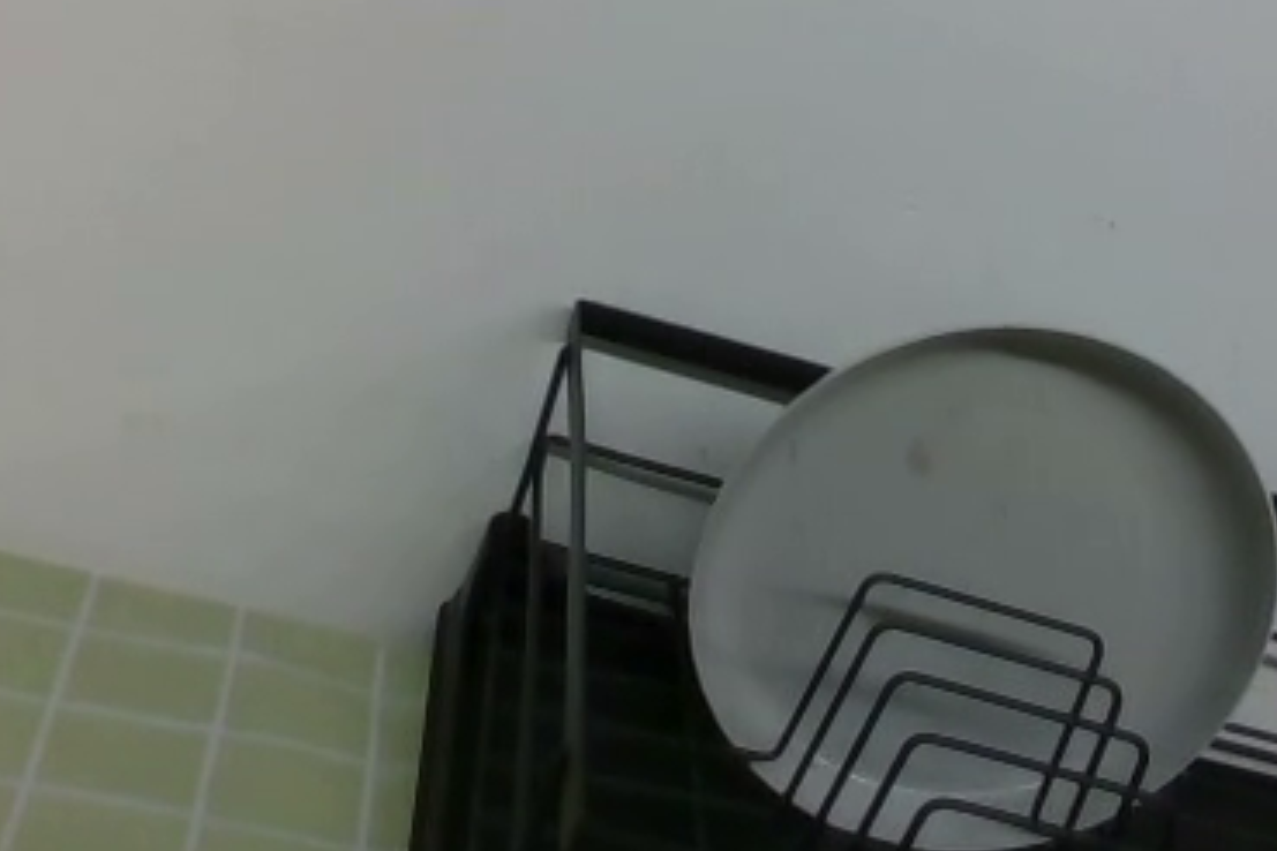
> Is the plate at [1046, 479]'s width under 38 centimetres? Yes or no?
Yes.
> I'd like the distance from the camera to the plate at [1046, 479]. I need it in centimetres.
68.4 centimetres.
